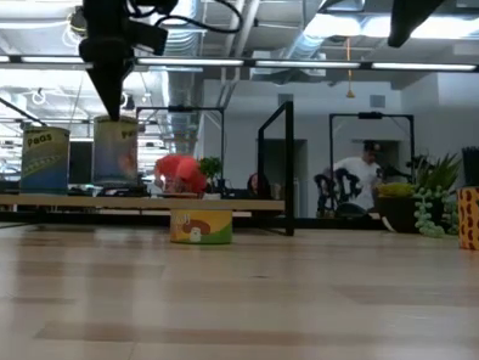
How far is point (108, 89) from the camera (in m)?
0.55
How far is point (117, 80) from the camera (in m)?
0.55
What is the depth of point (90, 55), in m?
0.46
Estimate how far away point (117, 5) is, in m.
0.53
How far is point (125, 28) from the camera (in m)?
0.52
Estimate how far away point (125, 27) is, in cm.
52.4
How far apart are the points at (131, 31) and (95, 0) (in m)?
0.06
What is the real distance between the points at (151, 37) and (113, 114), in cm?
11.9
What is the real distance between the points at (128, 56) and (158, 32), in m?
0.09
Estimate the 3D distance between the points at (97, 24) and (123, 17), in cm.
3.5
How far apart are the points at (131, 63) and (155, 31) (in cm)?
9.2
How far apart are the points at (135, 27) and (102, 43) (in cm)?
8.5
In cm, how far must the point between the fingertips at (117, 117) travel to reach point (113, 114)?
0.8
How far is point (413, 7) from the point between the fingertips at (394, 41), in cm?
3.4
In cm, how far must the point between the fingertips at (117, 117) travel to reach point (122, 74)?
6.2
